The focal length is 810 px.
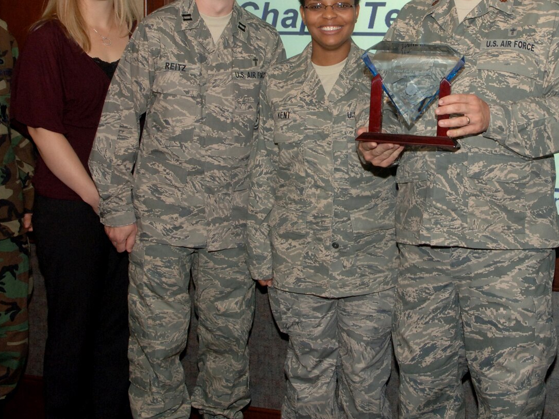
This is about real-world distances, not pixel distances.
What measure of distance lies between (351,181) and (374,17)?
76 cm

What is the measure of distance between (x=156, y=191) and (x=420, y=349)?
937mm

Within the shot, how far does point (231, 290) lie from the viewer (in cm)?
263

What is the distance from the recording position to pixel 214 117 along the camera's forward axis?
255cm

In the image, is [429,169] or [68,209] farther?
[68,209]

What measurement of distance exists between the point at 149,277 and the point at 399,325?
0.79 m

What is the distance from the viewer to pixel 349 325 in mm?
2494

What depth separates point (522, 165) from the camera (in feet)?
7.20

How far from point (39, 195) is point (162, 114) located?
0.56m

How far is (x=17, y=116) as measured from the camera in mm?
2730

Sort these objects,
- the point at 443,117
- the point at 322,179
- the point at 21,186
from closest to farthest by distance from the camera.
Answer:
the point at 443,117
the point at 322,179
the point at 21,186

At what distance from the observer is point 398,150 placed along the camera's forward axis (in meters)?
2.20

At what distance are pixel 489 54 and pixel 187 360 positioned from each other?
1709mm

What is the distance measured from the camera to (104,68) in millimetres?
2771

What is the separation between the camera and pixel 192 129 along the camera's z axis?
254 centimetres

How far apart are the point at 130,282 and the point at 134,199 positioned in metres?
0.28

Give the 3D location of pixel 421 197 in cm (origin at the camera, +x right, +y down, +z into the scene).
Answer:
(40, -3, 228)

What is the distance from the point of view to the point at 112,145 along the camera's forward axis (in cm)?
256

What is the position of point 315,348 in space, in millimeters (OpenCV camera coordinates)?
(113, 422, 2524)

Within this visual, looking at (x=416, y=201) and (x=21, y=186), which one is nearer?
(x=416, y=201)

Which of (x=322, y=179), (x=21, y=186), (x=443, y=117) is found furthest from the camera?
(x=21, y=186)

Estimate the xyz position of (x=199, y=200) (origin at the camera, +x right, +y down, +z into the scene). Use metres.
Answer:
(-0.25, -0.03, 2.56)
